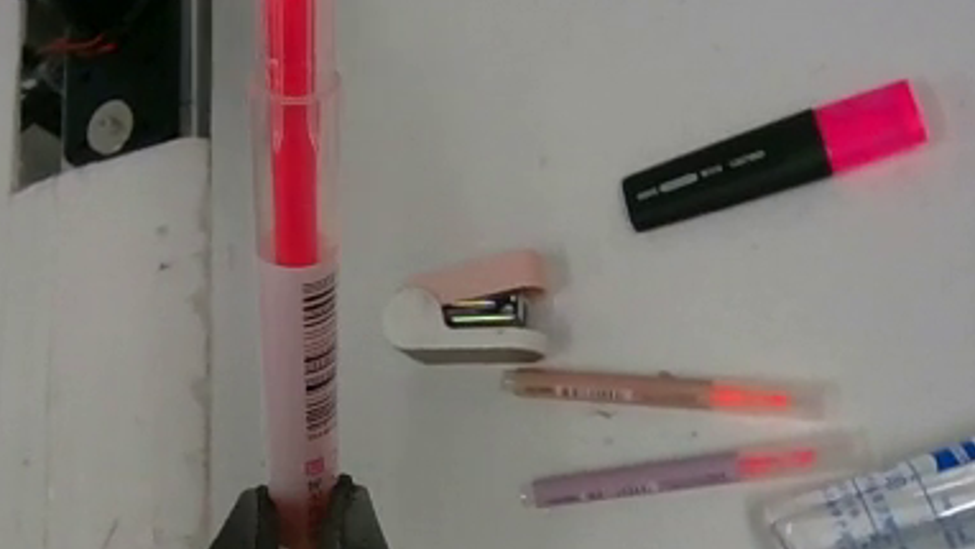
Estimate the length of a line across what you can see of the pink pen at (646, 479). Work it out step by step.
Actual size ≈ 12.1 cm
Opposite edges: (524, 499), (859, 446)
Apparent size = √((859 - 524)² + (499 - 446)²) = 339 px
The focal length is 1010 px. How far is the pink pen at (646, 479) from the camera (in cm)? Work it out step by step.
Depth = focal length × actual size / apparent size = 1010 × 12.1 / 339 = 36.1 cm
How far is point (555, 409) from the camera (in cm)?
40.2
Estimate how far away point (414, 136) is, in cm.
45.7
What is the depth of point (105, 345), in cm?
51.1
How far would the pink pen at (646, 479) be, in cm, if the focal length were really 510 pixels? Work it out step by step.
Depth = focal length × actual size / apparent size = 510 × 12.1 / 339 = 18.2 cm
